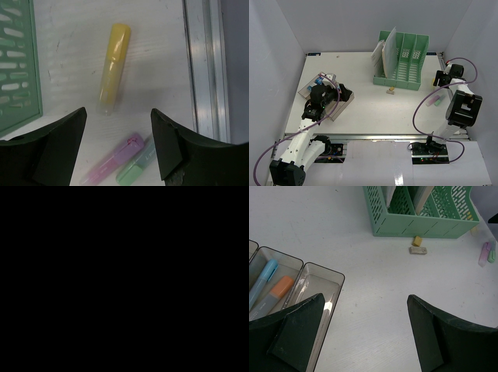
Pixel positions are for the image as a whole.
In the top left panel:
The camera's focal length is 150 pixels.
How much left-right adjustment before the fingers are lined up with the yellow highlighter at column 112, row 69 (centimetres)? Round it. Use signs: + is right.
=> -1
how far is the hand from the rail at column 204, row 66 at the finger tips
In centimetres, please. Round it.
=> 14
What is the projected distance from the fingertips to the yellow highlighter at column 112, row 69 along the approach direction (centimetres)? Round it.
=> 6
